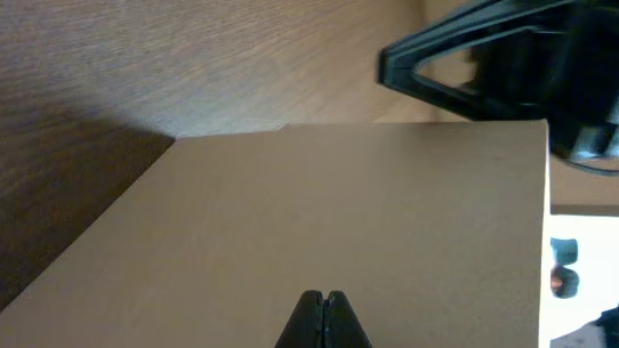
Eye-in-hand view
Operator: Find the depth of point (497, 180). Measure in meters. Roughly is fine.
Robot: 0.12 m
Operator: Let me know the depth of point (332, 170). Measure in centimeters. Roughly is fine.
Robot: 17 cm
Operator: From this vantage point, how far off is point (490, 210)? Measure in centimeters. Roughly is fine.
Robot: 12 cm
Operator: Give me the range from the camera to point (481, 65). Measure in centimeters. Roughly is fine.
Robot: 17 cm
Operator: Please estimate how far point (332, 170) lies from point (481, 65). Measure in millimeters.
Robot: 89 mm
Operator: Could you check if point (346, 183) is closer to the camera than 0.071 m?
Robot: No
